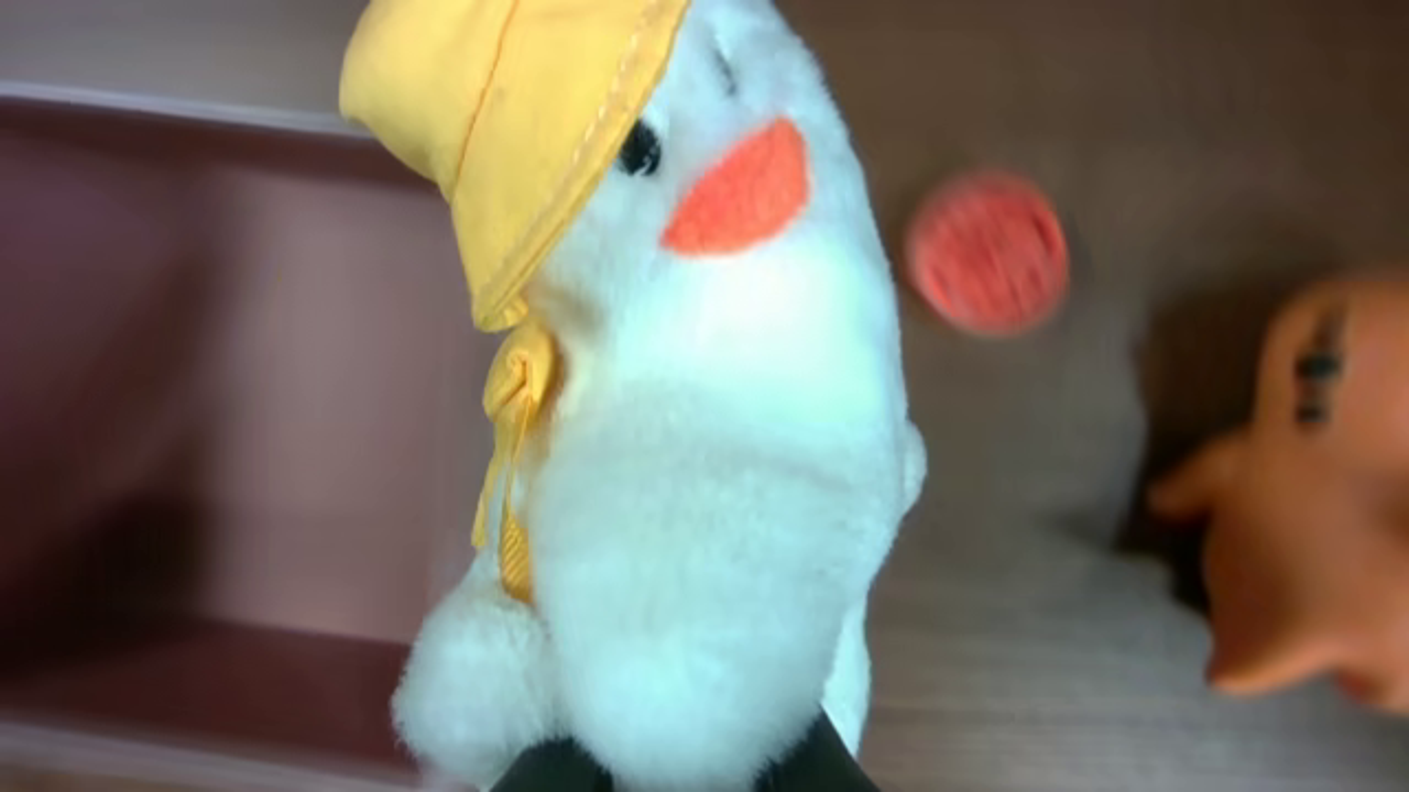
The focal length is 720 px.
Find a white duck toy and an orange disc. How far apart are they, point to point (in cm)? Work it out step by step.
White duck toy: pixel (676, 377), depth: about 7.3 cm
Orange disc: pixel (985, 245), depth: about 24.1 cm
Difference in the image plane: about 11.0 cm
Depth difference = 24.1 - 7.3 = 16.8 cm
Straight-line distance = sqrt(difference in the image plane^2 + depth difference^2) = sqrt(11.0^2 + 16.8^2) = 20.1 cm
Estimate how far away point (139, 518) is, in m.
0.278
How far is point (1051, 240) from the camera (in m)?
0.240
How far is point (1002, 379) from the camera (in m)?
0.266
